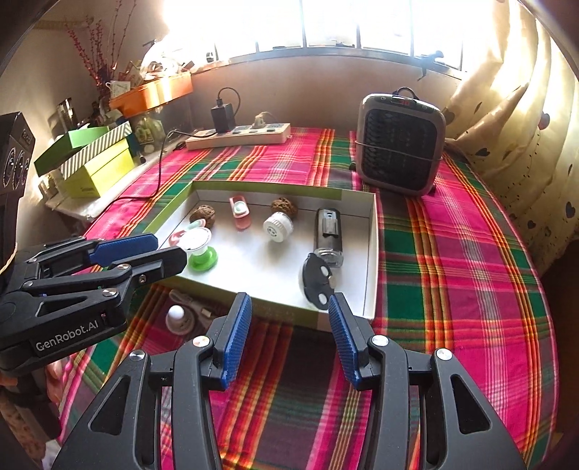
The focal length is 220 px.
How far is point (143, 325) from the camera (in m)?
0.17
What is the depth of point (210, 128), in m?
0.64
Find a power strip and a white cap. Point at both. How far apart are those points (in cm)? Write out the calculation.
Power strip: pixel (274, 132), depth ~ 42.1 cm
White cap: pixel (278, 226), depth ~ 21.4 cm
Offset in the image plane ~ 21.2 cm
Depth offset = 42.1 - 21.4 = 20.7 cm
Distance = sqrt(offset in the image plane**2 + depth offset**2) = sqrt(21.2**2 + 20.7**2) = 29.6 cm
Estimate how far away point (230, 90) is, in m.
0.54
